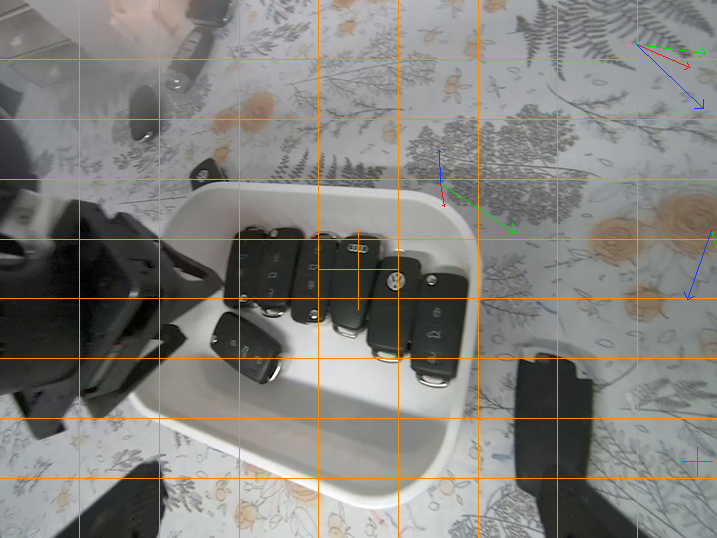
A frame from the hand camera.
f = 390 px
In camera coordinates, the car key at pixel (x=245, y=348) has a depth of twelve inches.
